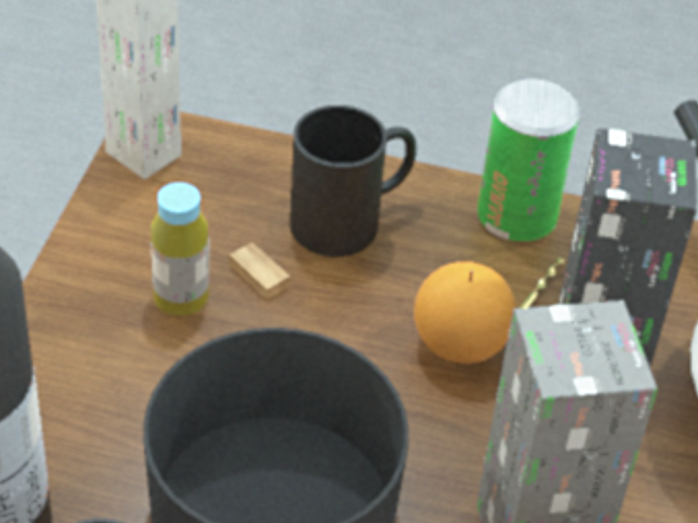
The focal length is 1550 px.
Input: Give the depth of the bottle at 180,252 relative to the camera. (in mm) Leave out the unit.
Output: 1135
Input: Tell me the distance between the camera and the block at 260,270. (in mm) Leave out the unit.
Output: 1205
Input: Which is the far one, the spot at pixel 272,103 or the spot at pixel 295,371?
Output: spot at pixel 272,103
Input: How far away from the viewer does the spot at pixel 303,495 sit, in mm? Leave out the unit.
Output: 1072
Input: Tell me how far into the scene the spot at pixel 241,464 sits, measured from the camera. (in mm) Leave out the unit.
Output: 1086
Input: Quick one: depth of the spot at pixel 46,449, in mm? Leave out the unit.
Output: 1090
